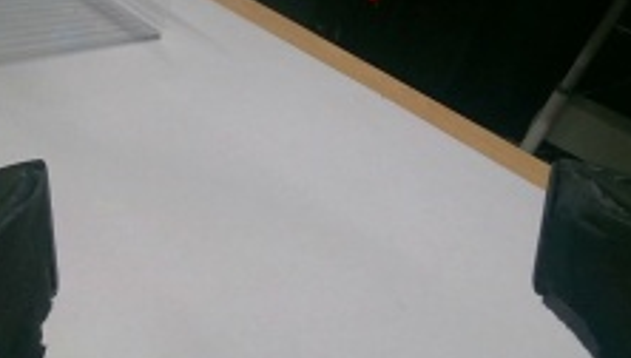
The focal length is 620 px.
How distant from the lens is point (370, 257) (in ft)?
1.023

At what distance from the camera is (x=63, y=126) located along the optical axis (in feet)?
1.014

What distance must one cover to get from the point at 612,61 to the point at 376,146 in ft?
4.720

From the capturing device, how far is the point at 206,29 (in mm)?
470

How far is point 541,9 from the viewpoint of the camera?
165.5 cm

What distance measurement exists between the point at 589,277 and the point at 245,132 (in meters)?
0.294

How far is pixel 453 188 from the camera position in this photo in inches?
15.75

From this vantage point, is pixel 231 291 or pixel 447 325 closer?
pixel 231 291

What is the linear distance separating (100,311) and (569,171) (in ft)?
0.608

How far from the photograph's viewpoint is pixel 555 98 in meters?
1.649

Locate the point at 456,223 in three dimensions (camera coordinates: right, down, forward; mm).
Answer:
(79, 25, 367)

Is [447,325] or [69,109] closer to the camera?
[447,325]

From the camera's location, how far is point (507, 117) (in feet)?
5.854

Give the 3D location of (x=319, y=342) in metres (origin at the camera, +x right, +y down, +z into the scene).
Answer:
(0.001, 0.066, 0.255)

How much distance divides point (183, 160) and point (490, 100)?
1.595m

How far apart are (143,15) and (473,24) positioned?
148.6 centimetres

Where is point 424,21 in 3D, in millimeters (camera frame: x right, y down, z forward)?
(319, -471, 1870)

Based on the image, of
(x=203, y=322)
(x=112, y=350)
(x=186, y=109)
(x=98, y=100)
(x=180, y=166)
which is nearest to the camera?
(x=112, y=350)

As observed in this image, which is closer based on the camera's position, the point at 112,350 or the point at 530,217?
the point at 112,350

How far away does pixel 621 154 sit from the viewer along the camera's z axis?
5.517 ft

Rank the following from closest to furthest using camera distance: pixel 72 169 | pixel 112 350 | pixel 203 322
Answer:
1. pixel 112 350
2. pixel 203 322
3. pixel 72 169

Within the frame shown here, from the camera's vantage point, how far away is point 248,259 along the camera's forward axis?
0.913 feet
